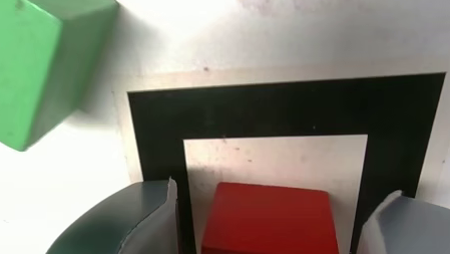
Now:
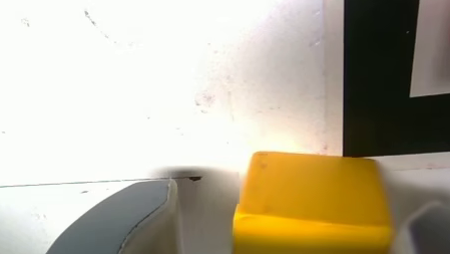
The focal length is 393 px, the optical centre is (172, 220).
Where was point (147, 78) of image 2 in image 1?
[36, 247]
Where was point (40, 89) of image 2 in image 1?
out of view
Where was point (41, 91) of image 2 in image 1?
out of view
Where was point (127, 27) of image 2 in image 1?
[19, 218]
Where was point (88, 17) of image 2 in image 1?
out of view
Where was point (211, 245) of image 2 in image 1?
out of view
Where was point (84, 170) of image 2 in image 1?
out of view
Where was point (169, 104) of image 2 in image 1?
out of view
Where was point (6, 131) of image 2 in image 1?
out of view
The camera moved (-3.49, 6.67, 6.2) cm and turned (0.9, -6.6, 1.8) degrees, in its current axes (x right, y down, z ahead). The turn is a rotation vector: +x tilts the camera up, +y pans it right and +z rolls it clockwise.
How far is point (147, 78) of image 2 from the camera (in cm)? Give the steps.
Same point in image 1: (36, 247)
Lens distortion: small
Corrected for the turn = (36, 247) rotated by (-0.9, 6.6, -1.8) degrees = (86, 256)
Parallax in y = 256 - 78 = 178 px
Pixels from centre = 256 - 220 = 36 px
Depth = (focal length * move down - pixels from centre * move ahead) / parallax = (393 * 6.67 - 36 * 6.2) / 178 = (2621.31 - 223.2) / 178 = 2398.11 / 178 = 13.5 cm
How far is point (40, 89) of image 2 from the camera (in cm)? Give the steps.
Same point in image 1: out of view, so can't triangulate
Depth ≈ 14.9 cm
